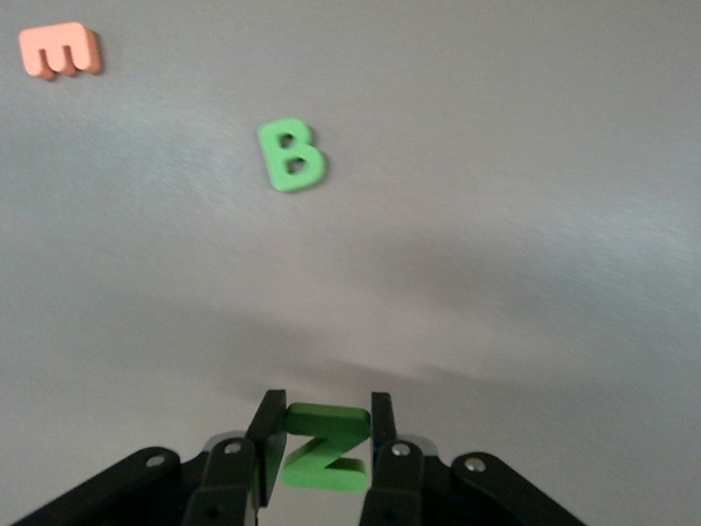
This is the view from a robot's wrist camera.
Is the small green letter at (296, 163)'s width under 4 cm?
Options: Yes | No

Yes

